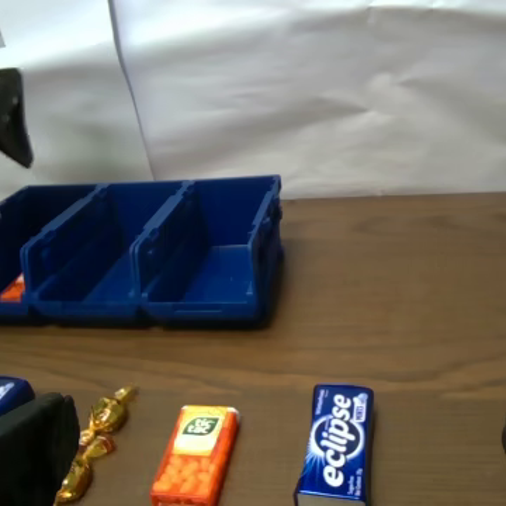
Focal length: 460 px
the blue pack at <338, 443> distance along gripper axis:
10.7 centimetres
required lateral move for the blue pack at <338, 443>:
right
